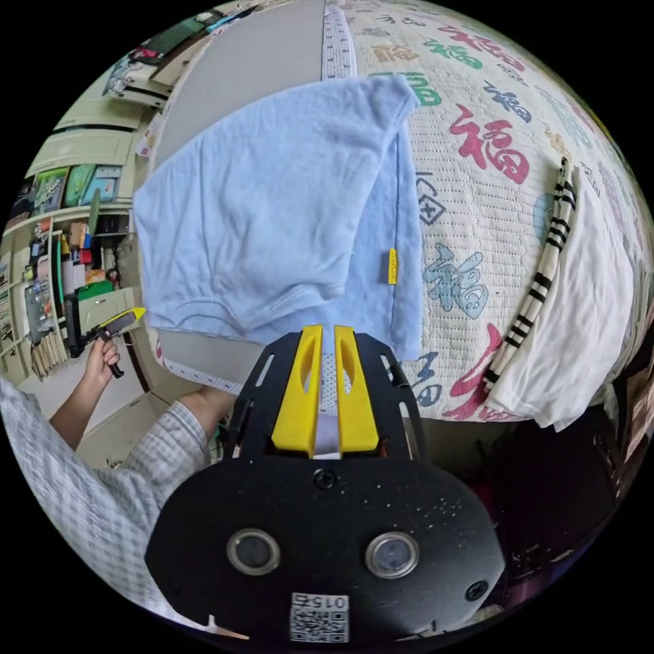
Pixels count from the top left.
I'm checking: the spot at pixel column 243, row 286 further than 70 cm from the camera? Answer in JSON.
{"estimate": false}
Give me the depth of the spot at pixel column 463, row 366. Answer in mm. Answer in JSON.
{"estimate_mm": 264}
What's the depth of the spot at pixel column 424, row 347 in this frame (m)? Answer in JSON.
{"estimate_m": 0.280}
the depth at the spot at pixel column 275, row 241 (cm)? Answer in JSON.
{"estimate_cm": 26.9}
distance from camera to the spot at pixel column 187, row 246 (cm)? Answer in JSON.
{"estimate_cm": 32.2}
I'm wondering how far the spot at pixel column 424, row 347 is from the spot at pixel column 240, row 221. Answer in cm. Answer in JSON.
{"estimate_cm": 36.8}
